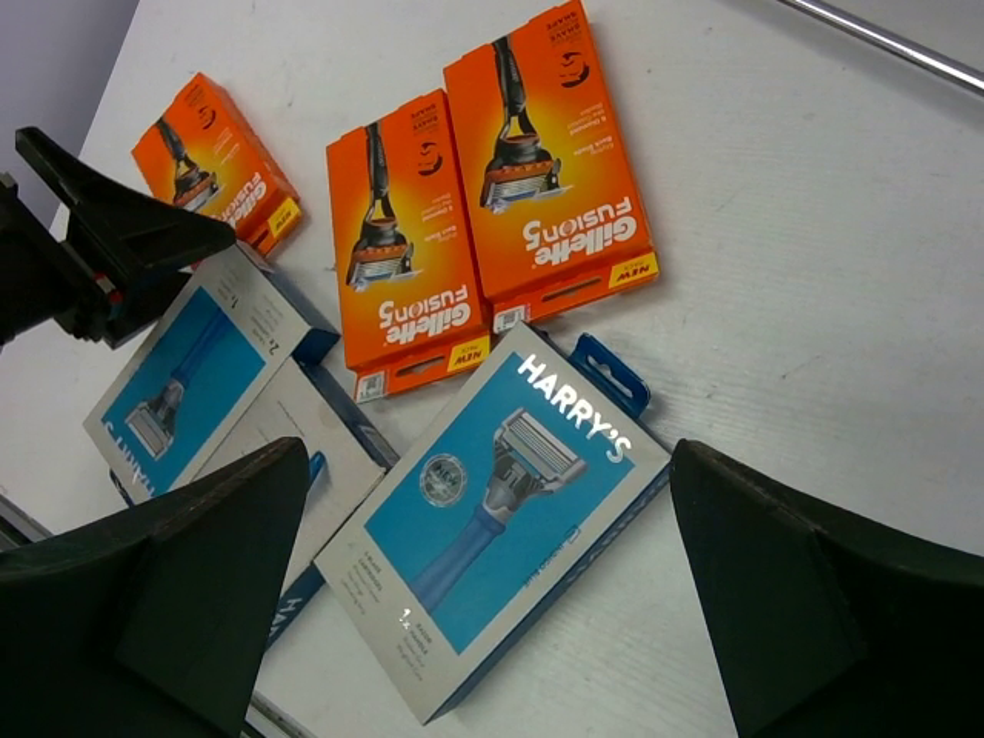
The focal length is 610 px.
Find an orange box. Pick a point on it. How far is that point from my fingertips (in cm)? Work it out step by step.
Where the fingertips would meet: pixel (476, 443), depth ~ 14.9 cm
Orange box: pixel (561, 237), depth ~ 34.1 cm
Ahead = object depth - fingertip depth = 34.1 - 14.9 = 19.2 cm
Right of the fingertips ~ 4.4 cm
Down from the fingertips ~ -9.1 cm
Distance = sqrt(ahead**2 + right**2 + down**2) = sqrt(19.2**2 + 4.4**2 + (-9.1)**2) = 21.7 cm
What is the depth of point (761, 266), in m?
0.32
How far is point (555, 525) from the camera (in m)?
0.30
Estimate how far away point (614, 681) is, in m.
0.30
